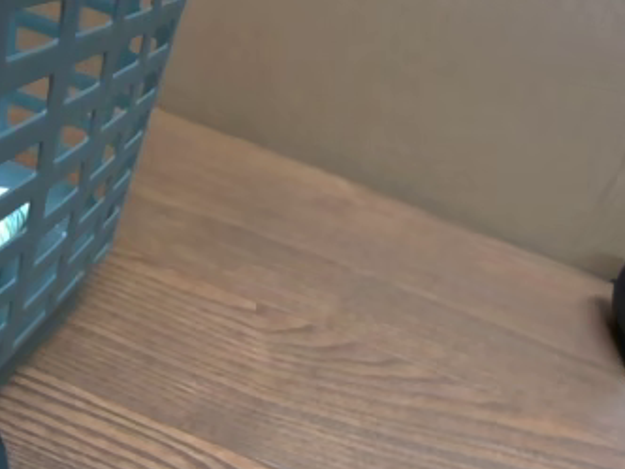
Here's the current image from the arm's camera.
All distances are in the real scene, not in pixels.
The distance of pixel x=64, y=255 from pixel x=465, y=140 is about 43.7 cm.
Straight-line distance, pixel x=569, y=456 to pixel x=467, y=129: 33.0 cm.
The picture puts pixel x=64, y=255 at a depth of 26.8 cm.
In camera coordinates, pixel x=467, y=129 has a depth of 59.9 cm.
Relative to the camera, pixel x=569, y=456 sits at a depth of 37.3 cm.
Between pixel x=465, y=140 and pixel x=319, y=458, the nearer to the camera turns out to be pixel x=319, y=458.
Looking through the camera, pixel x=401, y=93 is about 60.0 cm away.
